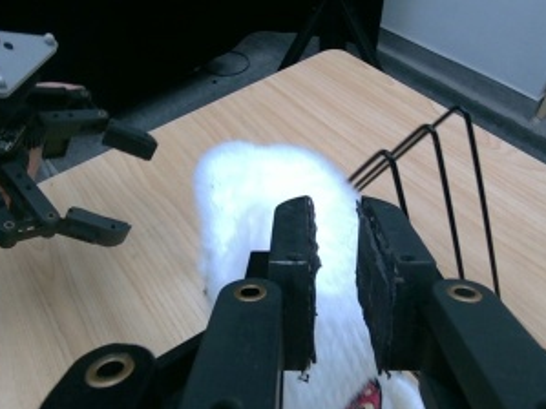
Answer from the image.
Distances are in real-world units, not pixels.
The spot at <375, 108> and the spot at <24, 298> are 0.427 meters apart.
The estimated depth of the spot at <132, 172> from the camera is 0.466 meters.
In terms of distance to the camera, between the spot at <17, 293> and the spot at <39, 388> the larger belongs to the spot at <17, 293>.
